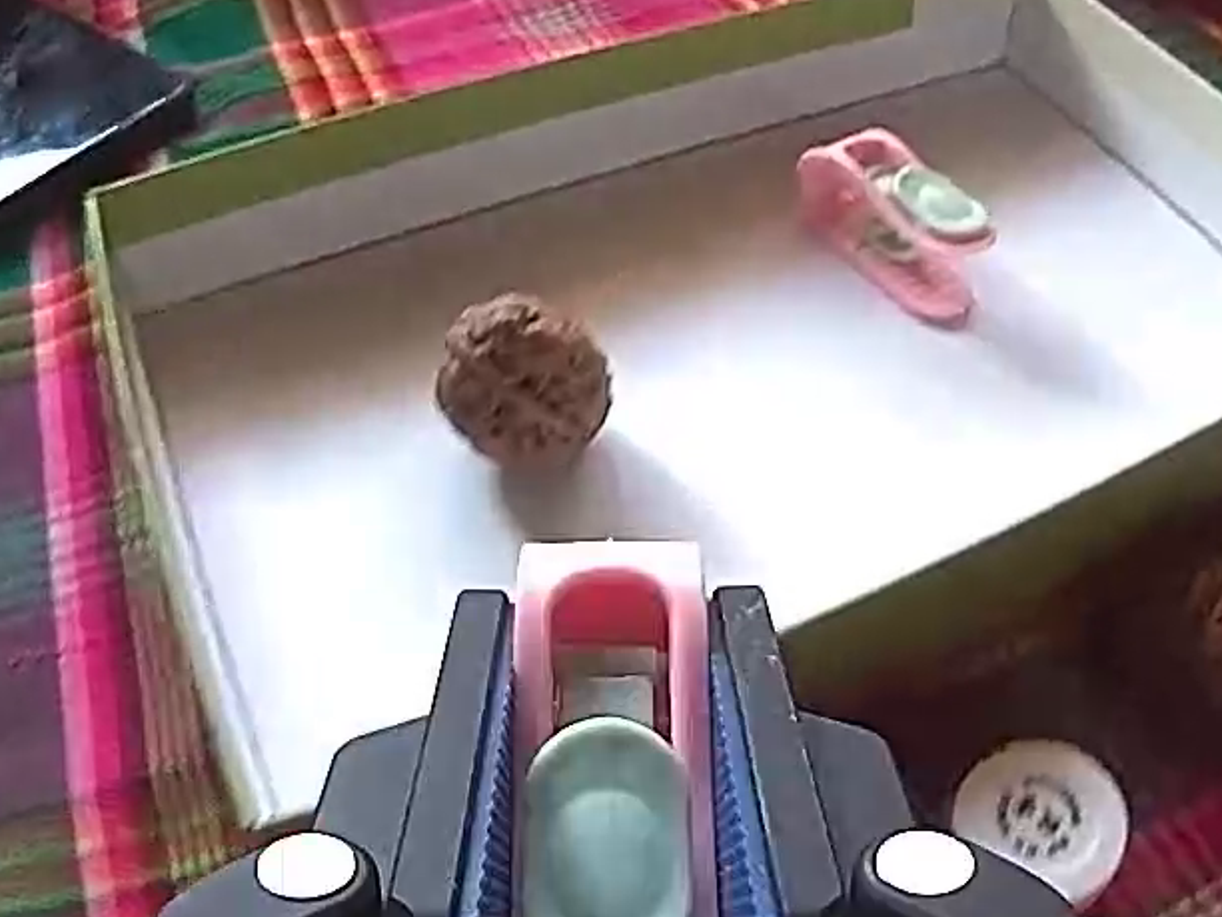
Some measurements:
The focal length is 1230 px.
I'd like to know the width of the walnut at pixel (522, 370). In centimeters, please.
The real-world width of the walnut at pixel (522, 370) is close to 3.1 cm.

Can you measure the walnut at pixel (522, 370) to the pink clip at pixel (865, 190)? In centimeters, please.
The 3D distance between the walnut at pixel (522, 370) and the pink clip at pixel (865, 190) comes to 9.0 cm.

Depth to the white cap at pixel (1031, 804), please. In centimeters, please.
Seen from the camera, the white cap at pixel (1031, 804) lies at a depth of 16.0 cm.

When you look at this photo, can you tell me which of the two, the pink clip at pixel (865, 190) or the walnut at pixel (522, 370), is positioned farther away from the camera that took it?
Out of the pink clip at pixel (865, 190) and the walnut at pixel (522, 370), the one further from the camera is the pink clip.

